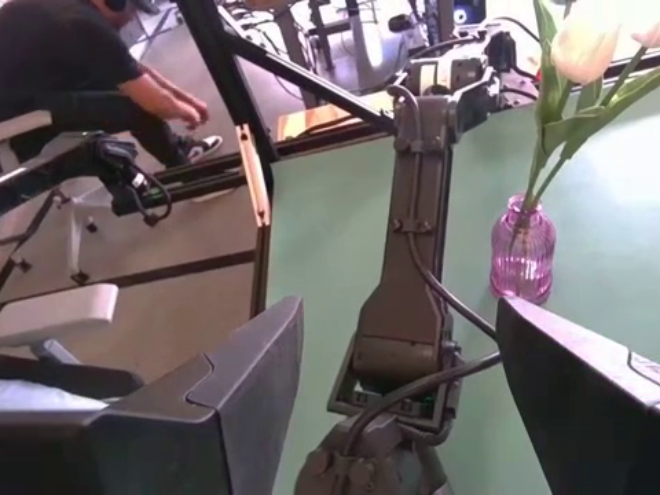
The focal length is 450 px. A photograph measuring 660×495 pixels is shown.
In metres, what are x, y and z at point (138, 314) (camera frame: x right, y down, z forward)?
(-0.716, 0.250, 1.749)

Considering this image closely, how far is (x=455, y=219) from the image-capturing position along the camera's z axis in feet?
1.899

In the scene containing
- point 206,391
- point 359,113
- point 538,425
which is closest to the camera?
point 206,391

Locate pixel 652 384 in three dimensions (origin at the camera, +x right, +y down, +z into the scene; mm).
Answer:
(47, 20, 61)

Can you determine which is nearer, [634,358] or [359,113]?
[634,358]

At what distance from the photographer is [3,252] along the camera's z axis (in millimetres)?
2351

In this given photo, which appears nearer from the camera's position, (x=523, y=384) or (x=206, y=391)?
(x=206, y=391)

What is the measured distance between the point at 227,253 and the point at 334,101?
1.252m

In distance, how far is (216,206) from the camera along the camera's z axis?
2077 mm

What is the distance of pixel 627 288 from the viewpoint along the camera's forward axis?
448 mm

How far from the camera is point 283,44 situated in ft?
5.530

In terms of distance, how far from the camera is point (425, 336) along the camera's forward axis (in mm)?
310

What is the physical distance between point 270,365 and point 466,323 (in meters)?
0.430

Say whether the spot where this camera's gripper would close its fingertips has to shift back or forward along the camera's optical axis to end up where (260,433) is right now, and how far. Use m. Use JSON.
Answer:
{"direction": "back", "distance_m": 0.032}

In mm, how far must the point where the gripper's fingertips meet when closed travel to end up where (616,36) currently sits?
229

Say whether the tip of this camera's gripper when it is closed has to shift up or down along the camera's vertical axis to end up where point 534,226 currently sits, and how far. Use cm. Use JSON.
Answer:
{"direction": "up", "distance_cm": 3.7}

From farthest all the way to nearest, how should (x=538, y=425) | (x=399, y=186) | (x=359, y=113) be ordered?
(x=359, y=113), (x=399, y=186), (x=538, y=425)

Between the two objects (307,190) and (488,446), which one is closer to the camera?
(488,446)

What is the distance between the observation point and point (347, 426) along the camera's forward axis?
0.263m

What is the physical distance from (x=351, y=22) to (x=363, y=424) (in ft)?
9.351

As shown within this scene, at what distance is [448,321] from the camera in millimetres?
321

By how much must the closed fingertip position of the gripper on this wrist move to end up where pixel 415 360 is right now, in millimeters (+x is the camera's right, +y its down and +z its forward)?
(40, 61, 199)

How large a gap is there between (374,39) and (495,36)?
2088 millimetres

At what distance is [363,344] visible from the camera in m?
0.327

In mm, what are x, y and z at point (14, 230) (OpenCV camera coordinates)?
(-1641, -90, 2471)

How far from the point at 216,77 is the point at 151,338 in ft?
4.117

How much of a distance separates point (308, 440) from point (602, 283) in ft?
1.152
